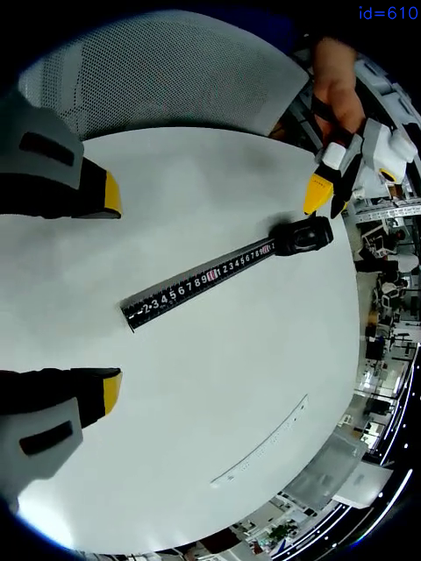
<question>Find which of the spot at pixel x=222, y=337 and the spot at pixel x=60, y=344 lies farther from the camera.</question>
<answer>spot at pixel x=222, y=337</answer>
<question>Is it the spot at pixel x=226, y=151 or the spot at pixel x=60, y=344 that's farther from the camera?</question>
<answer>spot at pixel x=226, y=151</answer>
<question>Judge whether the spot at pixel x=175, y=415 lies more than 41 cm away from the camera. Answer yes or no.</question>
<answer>no</answer>
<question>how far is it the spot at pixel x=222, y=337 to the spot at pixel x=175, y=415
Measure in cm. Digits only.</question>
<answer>11.9</answer>
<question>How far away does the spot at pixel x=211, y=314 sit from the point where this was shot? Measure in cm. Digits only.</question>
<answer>21.7</answer>
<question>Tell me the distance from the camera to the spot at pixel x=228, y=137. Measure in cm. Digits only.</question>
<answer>23.9</answer>
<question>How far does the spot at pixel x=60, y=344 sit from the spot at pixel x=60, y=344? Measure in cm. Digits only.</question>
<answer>0.1</answer>
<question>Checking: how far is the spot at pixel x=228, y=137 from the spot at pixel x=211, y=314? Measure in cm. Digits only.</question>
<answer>29.0</answer>
